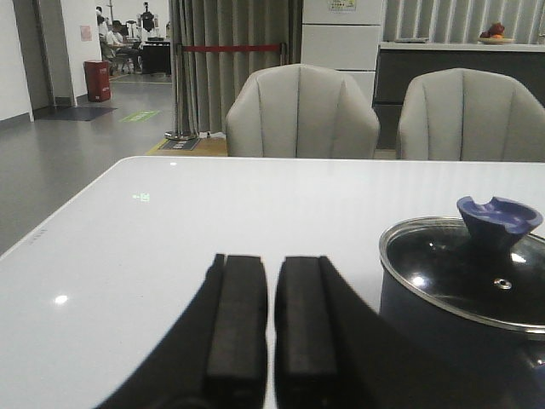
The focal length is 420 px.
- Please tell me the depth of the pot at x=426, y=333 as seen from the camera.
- It's roughly 12.2 inches from the lens.
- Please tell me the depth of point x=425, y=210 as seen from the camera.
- It's roughly 26.5 inches from the lens.
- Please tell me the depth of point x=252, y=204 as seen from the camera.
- It's roughly 26.8 inches from the lens.
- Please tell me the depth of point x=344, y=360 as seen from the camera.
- It's roughly 3.0 inches from the lens.
